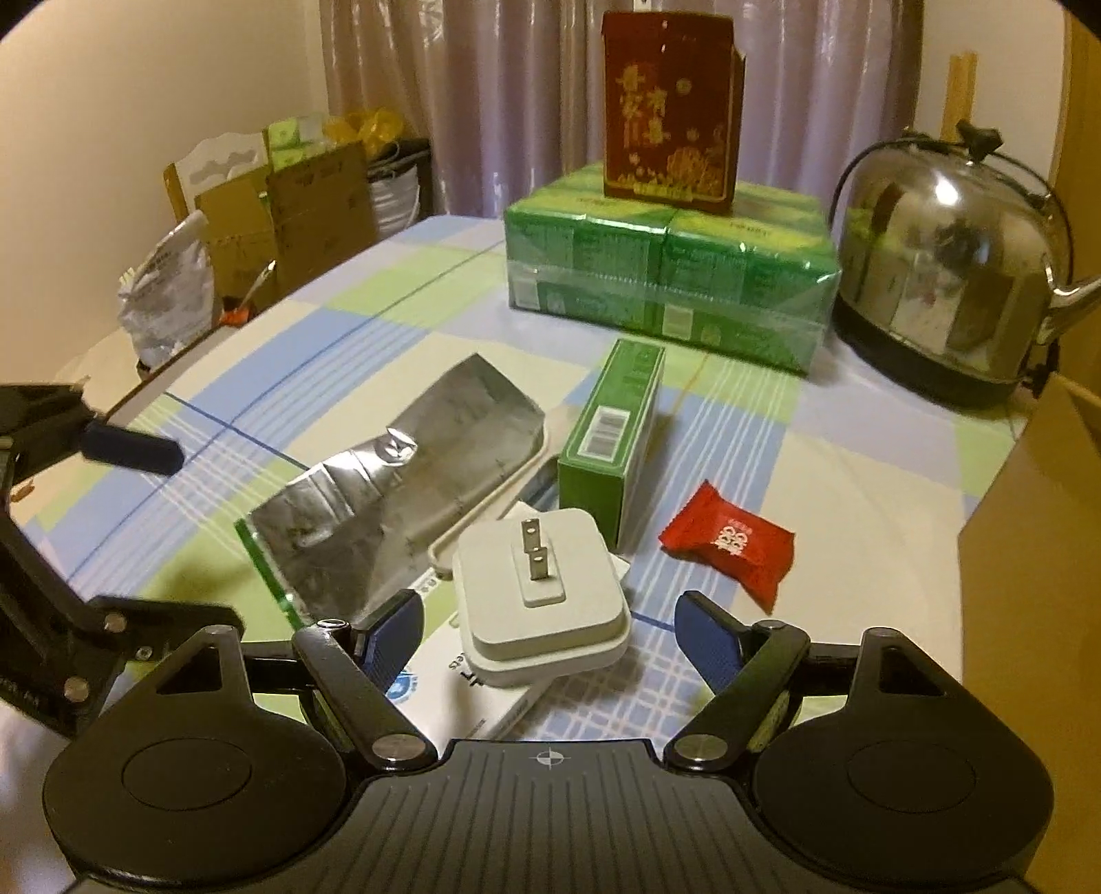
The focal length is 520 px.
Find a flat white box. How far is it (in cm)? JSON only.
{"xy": [475, 695], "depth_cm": 18.0}
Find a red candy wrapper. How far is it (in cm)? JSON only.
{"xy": [730, 544], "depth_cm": 23.4}
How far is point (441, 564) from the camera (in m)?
0.22
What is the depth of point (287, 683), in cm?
8.0
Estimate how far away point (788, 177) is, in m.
1.05
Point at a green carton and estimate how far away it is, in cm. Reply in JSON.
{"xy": [613, 441], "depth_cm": 23.4}
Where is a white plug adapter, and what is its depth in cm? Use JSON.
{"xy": [544, 595], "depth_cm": 17.7}
